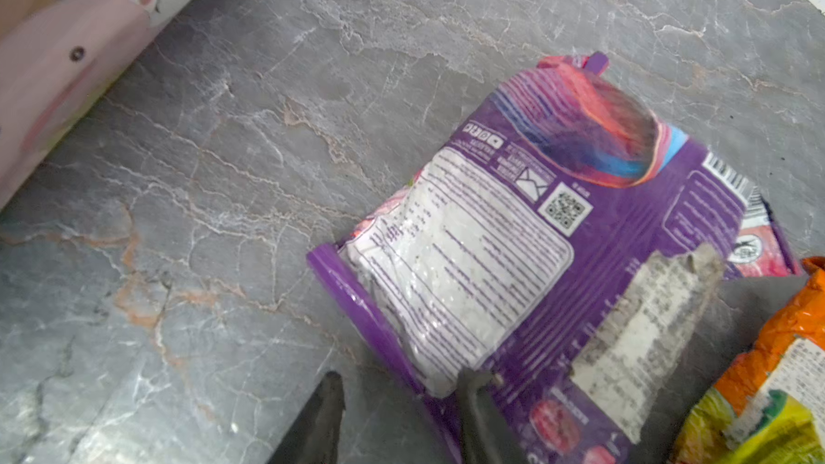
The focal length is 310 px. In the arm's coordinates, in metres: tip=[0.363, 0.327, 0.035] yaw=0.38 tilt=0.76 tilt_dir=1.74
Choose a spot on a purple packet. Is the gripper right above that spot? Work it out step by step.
Purple packet: at (542, 233)
Going straight down, the gripper lands at: (381, 374)
Gap right in the picture ~ 0.043 m
Gap up in the picture ~ 0.043 m
Picture right, in the arm's axes = (cos(yaw), sin(yaw)) = (cos(0.38), sin(0.38)) = (0.929, 0.371)
Picture up, in the arm's axes = (-sin(yaw), cos(yaw)) = (-0.371, 0.929)
Move = gap right * picture right + gap up * picture up = 0.043 * (0.929, 0.371) + 0.043 * (-0.371, 0.929) = (0.024, 0.056) m
New position = tip + move = (0.363, 0.327) + (0.024, 0.056) = (0.387, 0.383) m
Length of the move = sqrt(0.024**2 + 0.056**2) = 0.061 m
Lined up (within 0.02 m)? 0.061 >= 0.02, so no
